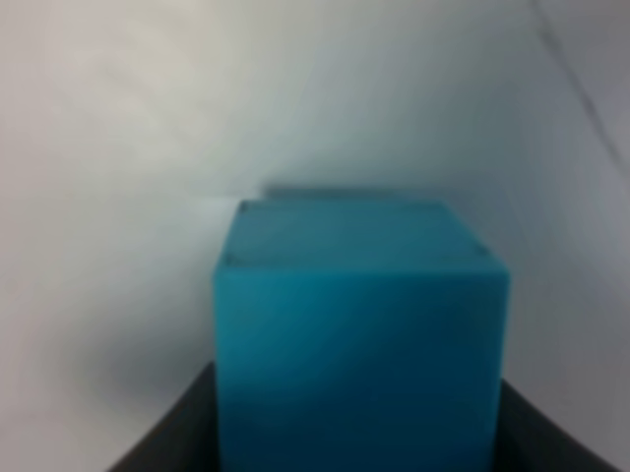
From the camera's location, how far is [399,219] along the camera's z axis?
12.1cm

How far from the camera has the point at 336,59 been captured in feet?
0.428

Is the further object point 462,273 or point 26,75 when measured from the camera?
point 26,75

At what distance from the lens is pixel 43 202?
136mm

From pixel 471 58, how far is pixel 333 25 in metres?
0.031

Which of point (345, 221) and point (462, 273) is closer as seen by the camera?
point (462, 273)

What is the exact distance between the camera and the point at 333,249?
0.335 feet

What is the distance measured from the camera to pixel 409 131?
13.6cm

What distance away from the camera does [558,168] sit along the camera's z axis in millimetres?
141

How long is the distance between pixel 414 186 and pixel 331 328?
55 millimetres

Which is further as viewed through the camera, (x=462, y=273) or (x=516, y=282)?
(x=516, y=282)

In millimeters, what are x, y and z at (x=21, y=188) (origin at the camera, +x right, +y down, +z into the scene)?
(-66, -11, 134)

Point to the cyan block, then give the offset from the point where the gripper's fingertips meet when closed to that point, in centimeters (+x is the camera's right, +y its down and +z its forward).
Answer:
(359, 343), offset (0.4, -1.3, -2.4)

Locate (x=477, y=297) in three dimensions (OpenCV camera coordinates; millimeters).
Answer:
(26, 10, 96)

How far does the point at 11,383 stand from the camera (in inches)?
5.85

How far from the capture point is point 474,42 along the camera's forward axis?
0.431 feet

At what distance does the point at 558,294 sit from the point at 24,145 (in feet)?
0.425

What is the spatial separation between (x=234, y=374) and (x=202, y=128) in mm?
60
